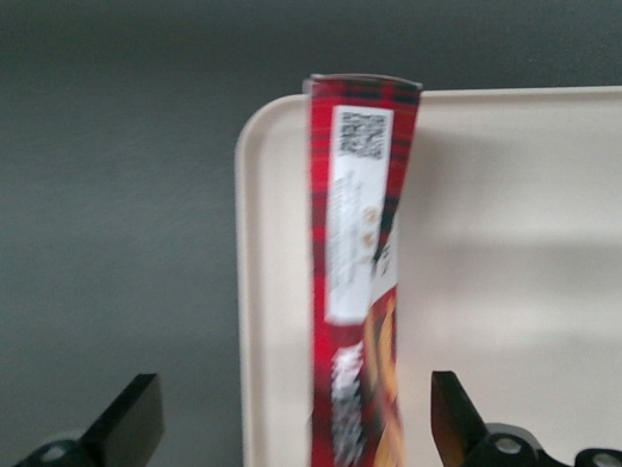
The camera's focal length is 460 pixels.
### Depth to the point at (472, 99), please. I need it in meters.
Close to 0.249 meters.

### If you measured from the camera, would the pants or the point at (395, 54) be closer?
I can't spot any pants.

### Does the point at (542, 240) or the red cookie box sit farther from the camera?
The point at (542, 240) is the farther one.

